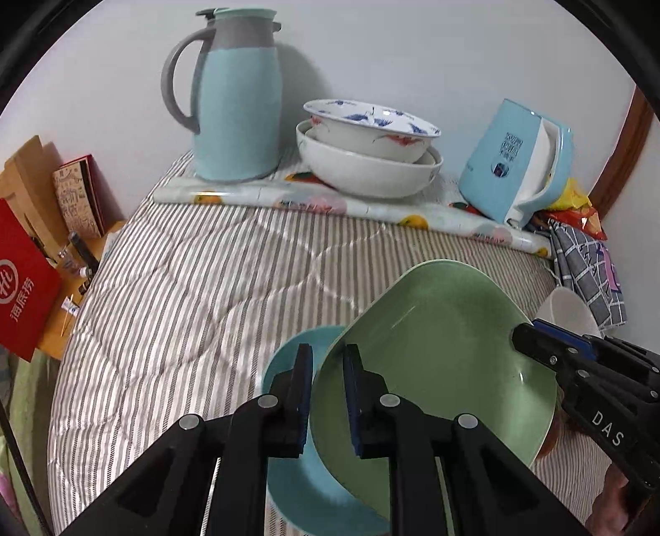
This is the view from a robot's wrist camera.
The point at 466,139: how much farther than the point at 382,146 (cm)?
13.9 centimetres.
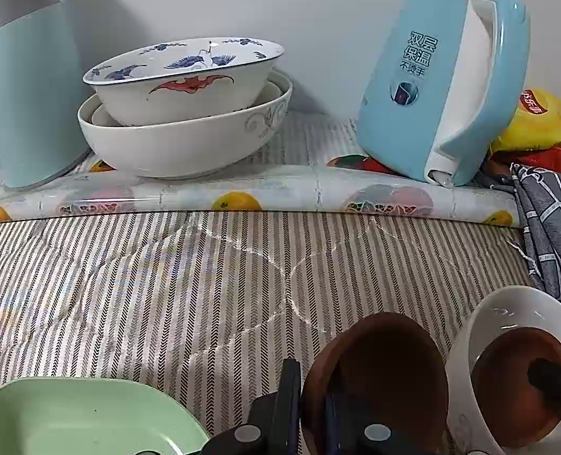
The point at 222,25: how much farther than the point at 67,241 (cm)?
8.6 centimetres.
